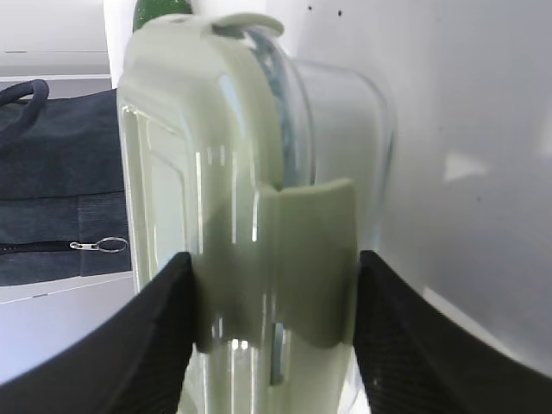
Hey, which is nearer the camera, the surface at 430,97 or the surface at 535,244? surface at 535,244
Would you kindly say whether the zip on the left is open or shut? The zip appears to be shut.
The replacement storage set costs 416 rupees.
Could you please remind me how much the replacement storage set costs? The replacement storage set costs 416 rupees.
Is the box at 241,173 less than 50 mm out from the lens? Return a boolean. False
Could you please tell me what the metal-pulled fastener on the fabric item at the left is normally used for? Opening and closing fabric
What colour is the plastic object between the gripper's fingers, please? Pale green
